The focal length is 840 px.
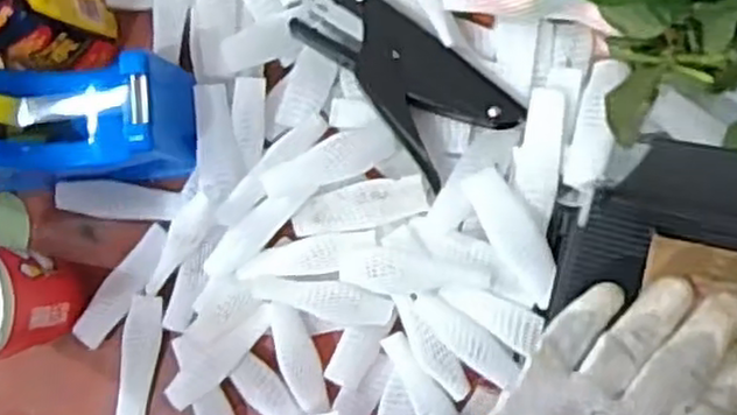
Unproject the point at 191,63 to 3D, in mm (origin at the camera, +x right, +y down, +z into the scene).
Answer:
(-118, -95, 556)

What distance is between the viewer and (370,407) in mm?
535

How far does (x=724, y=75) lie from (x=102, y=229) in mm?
409

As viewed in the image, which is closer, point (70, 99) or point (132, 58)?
point (132, 58)

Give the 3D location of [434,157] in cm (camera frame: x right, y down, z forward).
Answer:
(4.0, -3.0, 53.1)

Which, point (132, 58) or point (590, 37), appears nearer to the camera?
point (132, 58)

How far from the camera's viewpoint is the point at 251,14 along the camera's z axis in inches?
21.88

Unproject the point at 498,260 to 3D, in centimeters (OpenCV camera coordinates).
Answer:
(7.6, 3.2, 50.8)

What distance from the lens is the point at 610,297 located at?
1.251 ft

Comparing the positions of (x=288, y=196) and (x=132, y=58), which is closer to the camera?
(x=132, y=58)

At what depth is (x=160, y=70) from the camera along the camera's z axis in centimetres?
53.3

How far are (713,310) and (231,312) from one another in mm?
290

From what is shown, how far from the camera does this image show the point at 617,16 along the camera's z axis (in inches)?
19.52

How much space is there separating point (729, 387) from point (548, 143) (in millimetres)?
196

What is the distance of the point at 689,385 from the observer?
34.6 cm

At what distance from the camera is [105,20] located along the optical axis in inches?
22.09

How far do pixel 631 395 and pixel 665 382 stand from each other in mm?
14

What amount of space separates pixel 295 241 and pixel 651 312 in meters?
0.237

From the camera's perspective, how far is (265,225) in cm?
52.8

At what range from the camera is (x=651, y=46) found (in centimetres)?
50.8

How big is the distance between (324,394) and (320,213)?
0.393ft
